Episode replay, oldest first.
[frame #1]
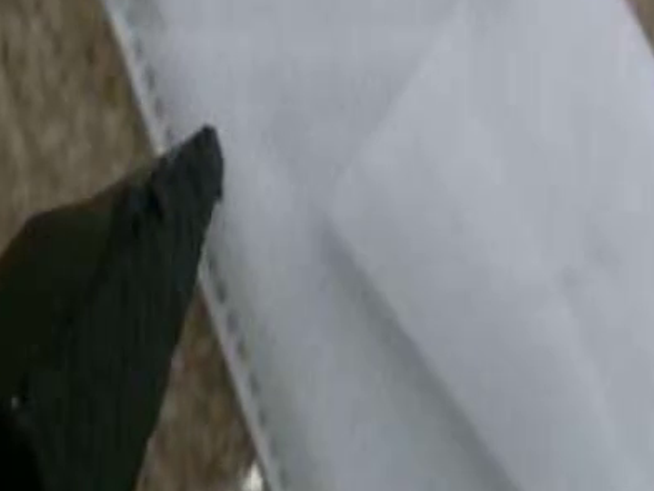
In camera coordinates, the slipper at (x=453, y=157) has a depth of 0.154 metres.
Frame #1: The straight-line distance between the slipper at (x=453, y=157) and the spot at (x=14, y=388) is 0.093 metres.
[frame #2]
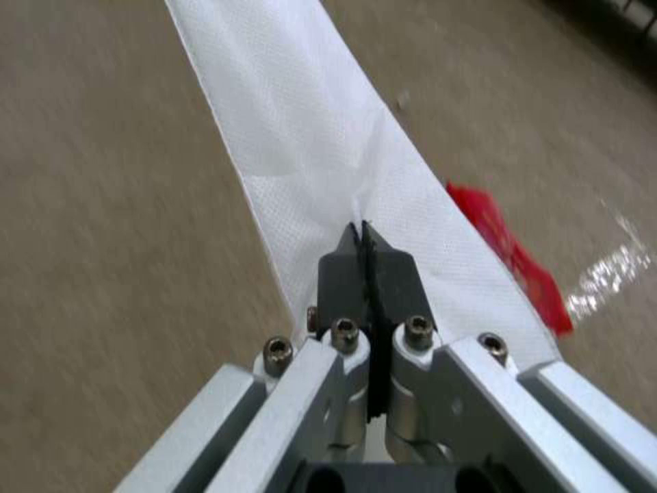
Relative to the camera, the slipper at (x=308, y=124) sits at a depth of 0.157 metres.
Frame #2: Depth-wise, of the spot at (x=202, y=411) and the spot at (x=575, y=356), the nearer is the spot at (x=202, y=411).
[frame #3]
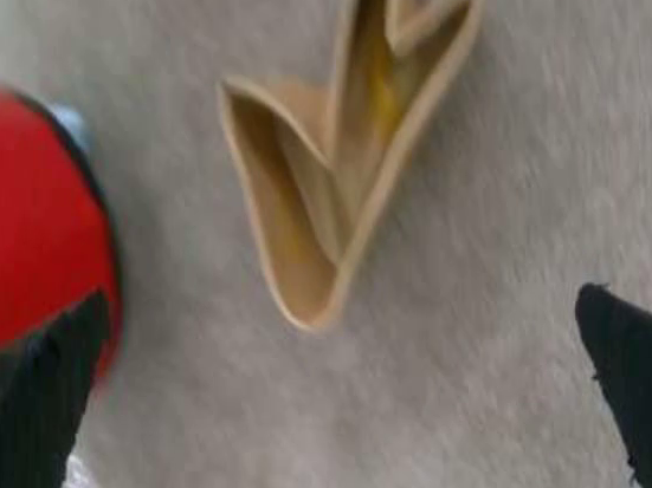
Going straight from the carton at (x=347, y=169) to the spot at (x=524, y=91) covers 0.089 metres.
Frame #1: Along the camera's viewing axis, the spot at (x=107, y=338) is 0.095 metres out.
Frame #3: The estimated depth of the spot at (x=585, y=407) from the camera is 0.274 metres.
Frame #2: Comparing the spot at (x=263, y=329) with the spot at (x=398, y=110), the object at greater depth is the spot at (x=398, y=110).
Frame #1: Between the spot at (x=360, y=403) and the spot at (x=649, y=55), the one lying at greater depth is the spot at (x=649, y=55).
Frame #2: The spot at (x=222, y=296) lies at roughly 0.348 metres from the camera.
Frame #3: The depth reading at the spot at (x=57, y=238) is 0.332 metres.
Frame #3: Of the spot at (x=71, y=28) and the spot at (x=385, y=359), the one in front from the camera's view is the spot at (x=385, y=359).
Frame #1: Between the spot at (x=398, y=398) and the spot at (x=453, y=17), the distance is 0.057 metres.
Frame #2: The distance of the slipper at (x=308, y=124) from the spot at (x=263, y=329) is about 0.224 metres.
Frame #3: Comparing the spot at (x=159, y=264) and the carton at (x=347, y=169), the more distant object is the spot at (x=159, y=264).
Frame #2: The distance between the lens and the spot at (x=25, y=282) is 0.296 metres.
